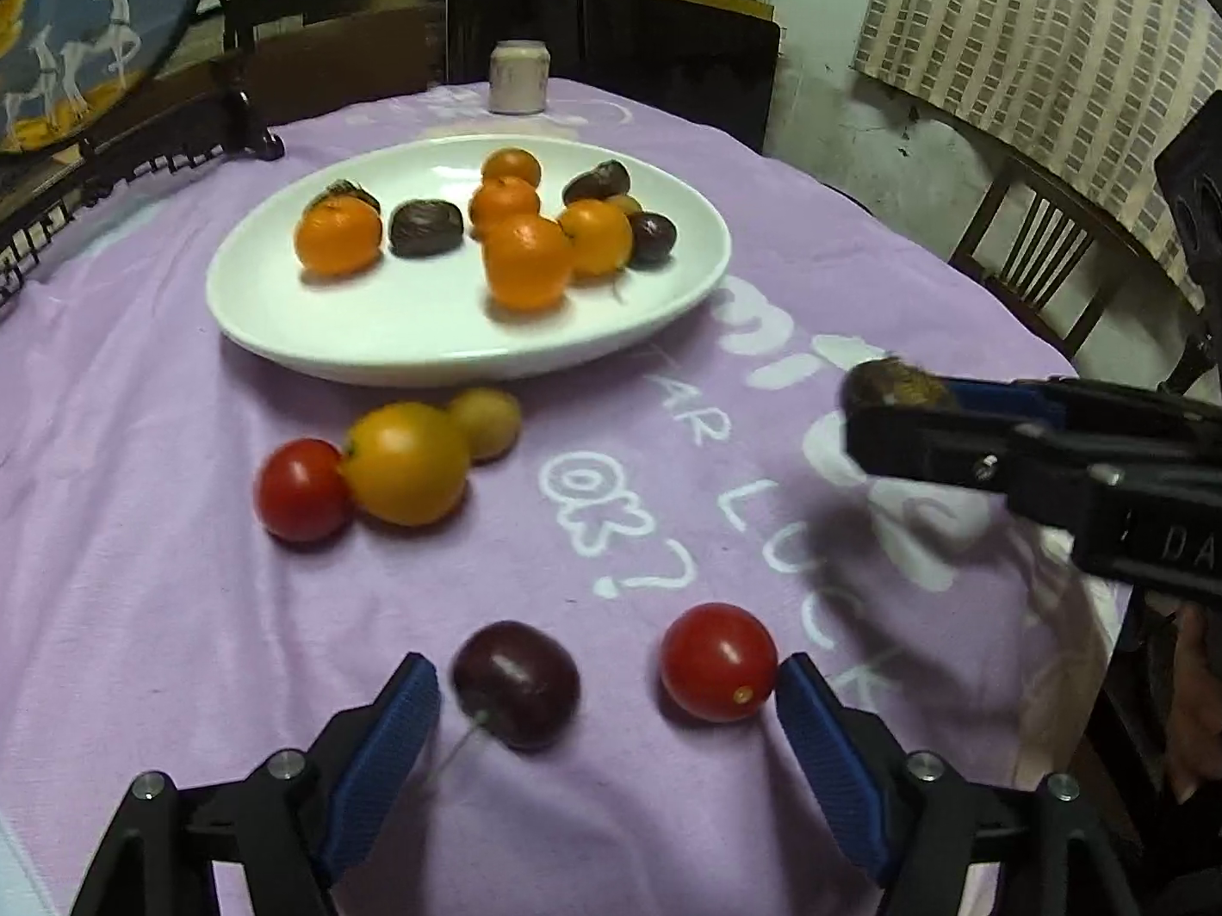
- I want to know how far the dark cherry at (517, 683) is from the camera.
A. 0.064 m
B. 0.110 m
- B. 0.110 m
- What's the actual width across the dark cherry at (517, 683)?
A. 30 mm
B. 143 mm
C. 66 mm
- A. 30 mm
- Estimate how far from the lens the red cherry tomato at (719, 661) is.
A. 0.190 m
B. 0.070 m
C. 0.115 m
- C. 0.115 m
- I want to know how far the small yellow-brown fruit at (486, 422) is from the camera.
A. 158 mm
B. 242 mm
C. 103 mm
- A. 158 mm
